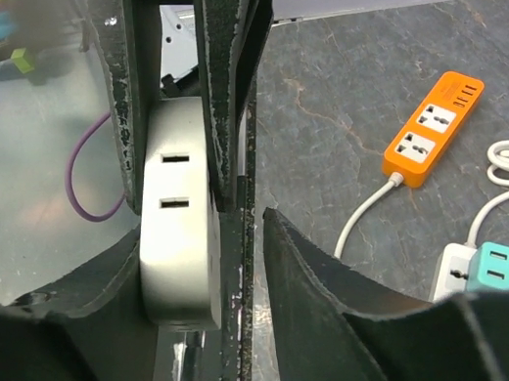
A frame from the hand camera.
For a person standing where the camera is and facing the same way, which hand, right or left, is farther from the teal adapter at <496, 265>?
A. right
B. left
B
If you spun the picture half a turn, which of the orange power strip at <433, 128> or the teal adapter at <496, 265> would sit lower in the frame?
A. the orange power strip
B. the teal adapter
A
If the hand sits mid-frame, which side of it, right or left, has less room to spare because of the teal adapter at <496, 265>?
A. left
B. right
B
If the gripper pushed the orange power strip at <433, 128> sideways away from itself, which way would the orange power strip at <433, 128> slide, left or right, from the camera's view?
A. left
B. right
B
